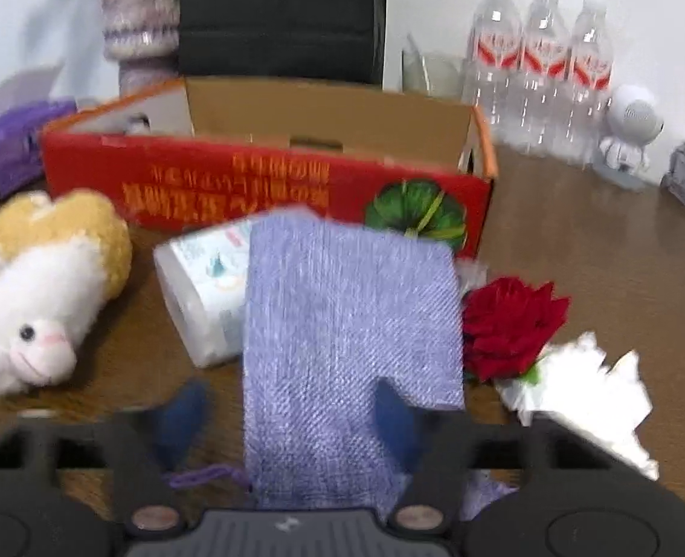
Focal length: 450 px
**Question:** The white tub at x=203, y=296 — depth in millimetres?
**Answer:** 177 millimeters

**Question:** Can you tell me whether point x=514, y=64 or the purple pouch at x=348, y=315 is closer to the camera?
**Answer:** the purple pouch at x=348, y=315

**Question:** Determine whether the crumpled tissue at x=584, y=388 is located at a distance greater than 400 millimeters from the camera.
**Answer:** no

